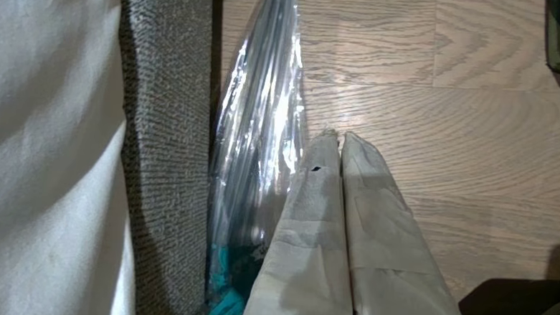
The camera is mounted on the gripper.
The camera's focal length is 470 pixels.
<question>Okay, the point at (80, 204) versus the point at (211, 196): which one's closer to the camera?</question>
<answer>The point at (80, 204)</answer>
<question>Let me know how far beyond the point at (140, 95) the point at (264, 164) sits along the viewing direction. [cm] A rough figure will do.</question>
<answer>About 24 cm</answer>
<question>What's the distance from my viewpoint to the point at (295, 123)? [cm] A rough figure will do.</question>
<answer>About 56 cm</answer>
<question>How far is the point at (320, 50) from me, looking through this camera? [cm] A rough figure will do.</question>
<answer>About 58 cm</answer>
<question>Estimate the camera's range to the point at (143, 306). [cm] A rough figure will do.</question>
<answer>About 28 cm</answer>
